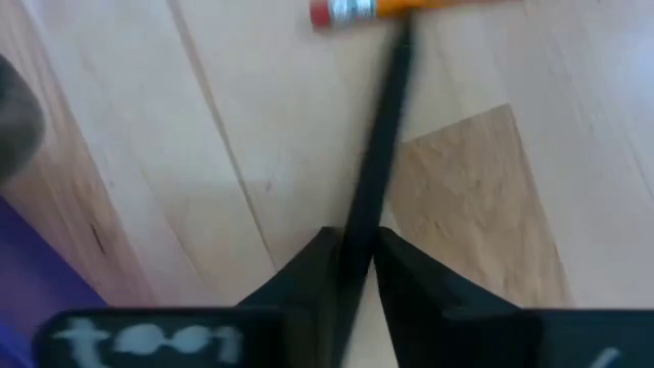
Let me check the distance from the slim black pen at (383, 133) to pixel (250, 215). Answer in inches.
About 1.7 inches.

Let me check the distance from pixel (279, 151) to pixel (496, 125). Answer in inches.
About 2.3 inches.

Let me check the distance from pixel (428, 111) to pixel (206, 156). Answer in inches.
About 2.4 inches.

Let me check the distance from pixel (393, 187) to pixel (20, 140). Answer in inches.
About 4.2 inches.

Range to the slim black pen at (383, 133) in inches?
About 3.4 inches.

